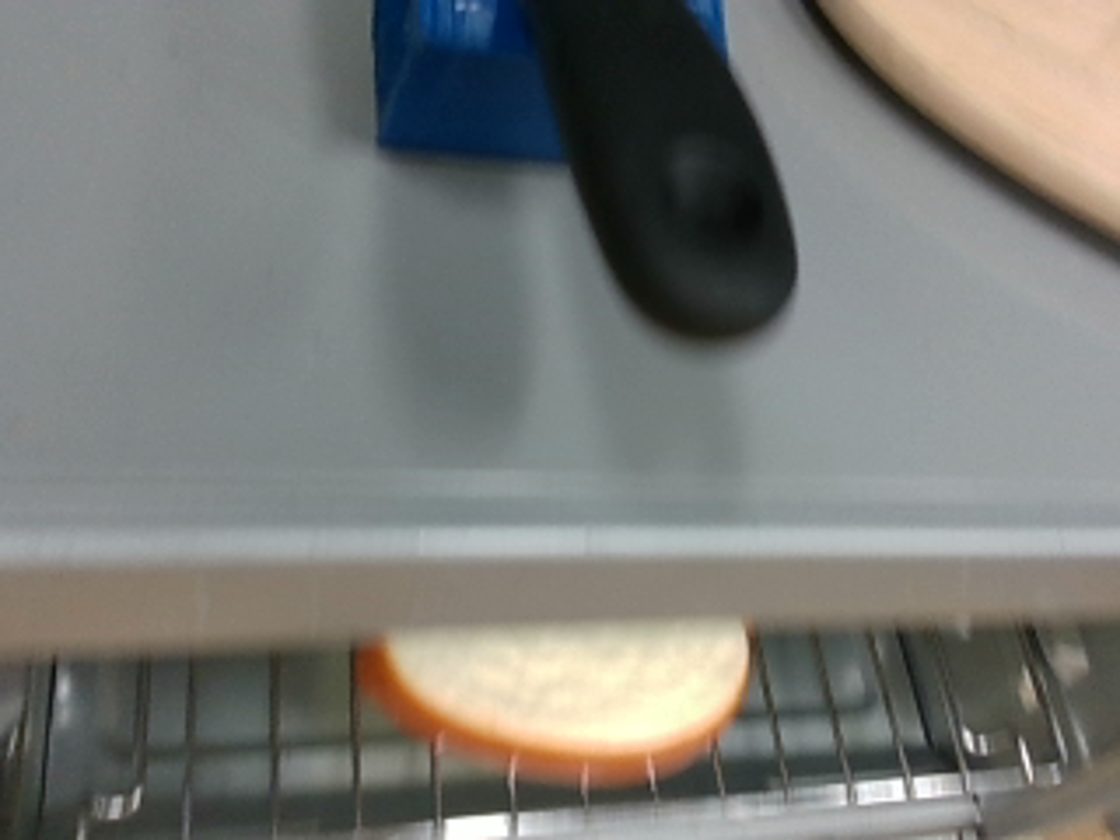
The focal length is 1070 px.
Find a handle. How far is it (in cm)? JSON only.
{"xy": [677, 183], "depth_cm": 11.7}
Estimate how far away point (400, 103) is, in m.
0.17
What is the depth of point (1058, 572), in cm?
19.9
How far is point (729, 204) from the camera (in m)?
0.12
